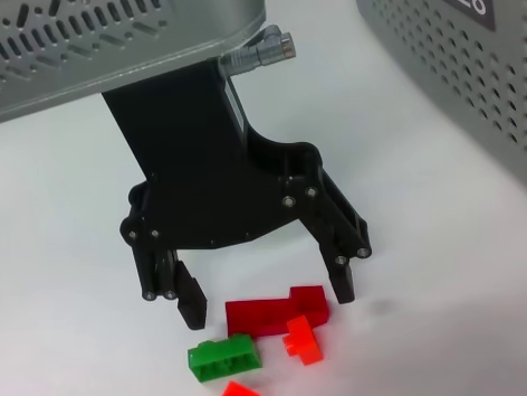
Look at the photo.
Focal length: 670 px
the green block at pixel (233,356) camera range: 30.5 centimeters
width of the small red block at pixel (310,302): 1.4 centimeters
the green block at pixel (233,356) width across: 1.6 centimeters
